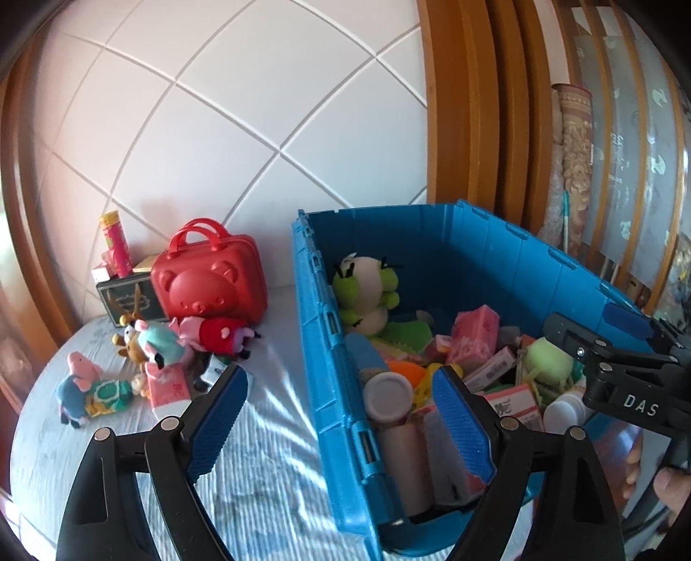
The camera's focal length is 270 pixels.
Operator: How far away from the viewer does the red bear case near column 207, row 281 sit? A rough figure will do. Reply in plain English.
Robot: 57 cm, roughly.
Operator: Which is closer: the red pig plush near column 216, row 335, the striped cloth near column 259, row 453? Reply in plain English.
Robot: The striped cloth, by the look of it.
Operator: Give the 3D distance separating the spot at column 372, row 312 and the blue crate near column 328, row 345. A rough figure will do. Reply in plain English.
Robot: ~38 cm
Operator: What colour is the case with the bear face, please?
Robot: Bright red
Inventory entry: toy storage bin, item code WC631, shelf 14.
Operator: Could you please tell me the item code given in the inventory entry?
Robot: The item code given in the entry is WC631.
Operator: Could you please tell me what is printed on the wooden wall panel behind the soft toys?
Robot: The wall behind the soft toys is not wooden; it is a pale padded-looking surface with diagonal lines and no visible print.
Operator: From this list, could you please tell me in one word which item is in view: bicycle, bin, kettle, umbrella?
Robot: Bin
